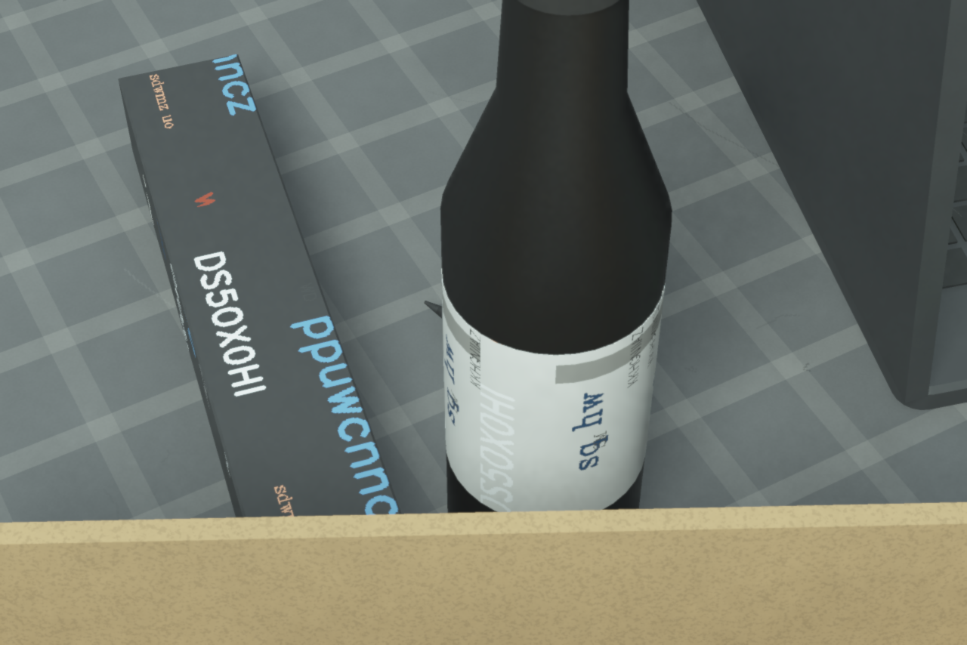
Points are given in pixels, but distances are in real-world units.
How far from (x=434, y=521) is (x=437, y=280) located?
22.2cm

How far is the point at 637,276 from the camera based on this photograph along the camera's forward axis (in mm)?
450

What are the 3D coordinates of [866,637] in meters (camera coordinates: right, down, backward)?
(0.098, 0.081, -0.458)

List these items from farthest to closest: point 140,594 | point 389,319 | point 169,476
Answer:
point 389,319, point 169,476, point 140,594

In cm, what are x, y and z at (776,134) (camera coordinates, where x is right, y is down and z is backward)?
(10.8, -7.0, -66.2)

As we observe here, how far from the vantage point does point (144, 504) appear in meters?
0.570

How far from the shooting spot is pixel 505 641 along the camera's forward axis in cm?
45.5

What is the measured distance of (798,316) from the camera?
0.623 metres

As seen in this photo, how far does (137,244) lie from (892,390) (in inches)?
10.64

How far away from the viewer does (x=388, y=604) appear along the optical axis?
440 mm

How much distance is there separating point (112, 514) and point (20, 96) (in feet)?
0.680

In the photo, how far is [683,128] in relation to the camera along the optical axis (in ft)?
2.250

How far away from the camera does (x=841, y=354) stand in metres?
0.611

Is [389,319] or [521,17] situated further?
[389,319]

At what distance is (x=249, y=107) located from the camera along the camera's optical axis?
2.090ft

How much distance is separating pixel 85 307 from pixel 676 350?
0.675 ft

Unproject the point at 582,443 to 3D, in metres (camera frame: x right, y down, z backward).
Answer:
(0.027, 0.033, -0.491)

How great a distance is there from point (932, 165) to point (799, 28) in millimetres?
111

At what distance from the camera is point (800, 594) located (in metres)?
0.442

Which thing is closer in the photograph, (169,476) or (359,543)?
(359,543)

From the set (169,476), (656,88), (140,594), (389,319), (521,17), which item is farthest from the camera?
(656,88)

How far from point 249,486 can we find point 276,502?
0.010 metres
